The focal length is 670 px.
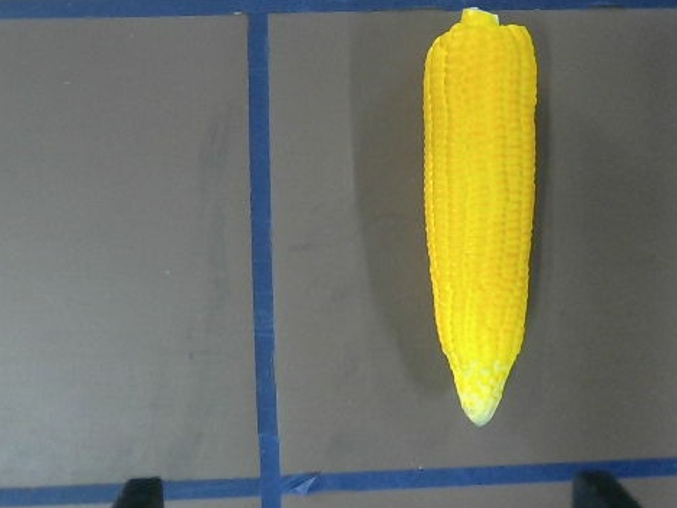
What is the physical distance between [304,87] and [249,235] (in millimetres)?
76

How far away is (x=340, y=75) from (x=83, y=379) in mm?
194

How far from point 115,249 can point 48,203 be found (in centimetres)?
3.8

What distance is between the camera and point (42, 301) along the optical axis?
0.320 m

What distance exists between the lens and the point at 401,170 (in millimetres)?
330

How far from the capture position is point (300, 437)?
0.336 meters

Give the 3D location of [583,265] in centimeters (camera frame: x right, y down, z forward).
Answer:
(12.2, 0.6, 34.1)

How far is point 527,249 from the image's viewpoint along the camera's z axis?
30.5cm

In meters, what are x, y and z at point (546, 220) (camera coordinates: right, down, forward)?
(0.103, -0.017, 0.338)

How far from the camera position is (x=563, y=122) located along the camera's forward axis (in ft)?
1.099

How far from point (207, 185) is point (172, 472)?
0.143 meters

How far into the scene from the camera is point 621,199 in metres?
0.340

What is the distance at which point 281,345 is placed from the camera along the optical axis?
33.1cm

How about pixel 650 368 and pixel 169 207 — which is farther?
pixel 650 368

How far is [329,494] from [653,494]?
16.8 cm

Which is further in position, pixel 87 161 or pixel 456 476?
pixel 456 476

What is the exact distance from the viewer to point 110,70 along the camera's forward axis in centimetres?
31.5

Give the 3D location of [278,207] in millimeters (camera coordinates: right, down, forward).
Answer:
(-29, -23, 326)

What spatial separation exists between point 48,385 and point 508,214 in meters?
0.232

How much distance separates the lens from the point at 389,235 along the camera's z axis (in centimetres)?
33.2

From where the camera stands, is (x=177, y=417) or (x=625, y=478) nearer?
(x=177, y=417)
